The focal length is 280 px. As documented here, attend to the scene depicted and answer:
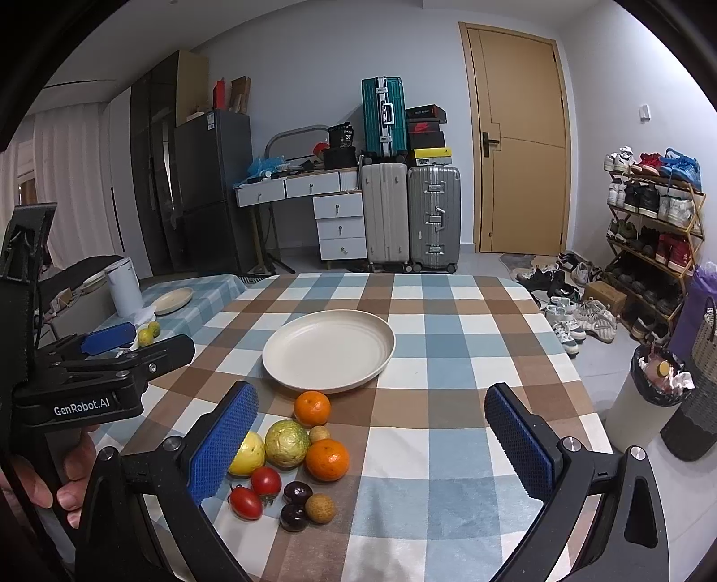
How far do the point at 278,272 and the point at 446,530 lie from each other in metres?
2.156

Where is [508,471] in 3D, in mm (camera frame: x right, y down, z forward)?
(136, 159, 212)

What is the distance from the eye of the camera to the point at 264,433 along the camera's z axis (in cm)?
28.0

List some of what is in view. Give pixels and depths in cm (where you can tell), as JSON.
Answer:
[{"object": "bin", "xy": [645, 399]}, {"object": "cream plate", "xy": [330, 350], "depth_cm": 41.3}, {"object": "yellow fruit", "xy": [249, 453], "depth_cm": 21.4}]

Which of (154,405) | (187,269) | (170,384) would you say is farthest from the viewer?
(187,269)

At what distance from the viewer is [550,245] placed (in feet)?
6.921

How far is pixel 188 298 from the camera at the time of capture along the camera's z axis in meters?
0.849

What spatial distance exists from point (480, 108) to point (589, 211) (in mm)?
1237

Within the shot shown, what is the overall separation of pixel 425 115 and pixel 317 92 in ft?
3.185

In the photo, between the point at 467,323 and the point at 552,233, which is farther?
the point at 552,233

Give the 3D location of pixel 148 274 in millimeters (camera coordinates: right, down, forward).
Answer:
(-2519, -396, 2331)

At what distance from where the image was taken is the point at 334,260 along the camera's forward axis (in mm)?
2045

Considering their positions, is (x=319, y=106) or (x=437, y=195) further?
(x=319, y=106)

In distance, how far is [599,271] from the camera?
4.633 feet

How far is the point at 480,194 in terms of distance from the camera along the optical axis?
2.021m

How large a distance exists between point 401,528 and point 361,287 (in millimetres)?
506

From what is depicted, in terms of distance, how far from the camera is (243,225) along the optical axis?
2.011 m

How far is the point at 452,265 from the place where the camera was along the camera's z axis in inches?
72.44
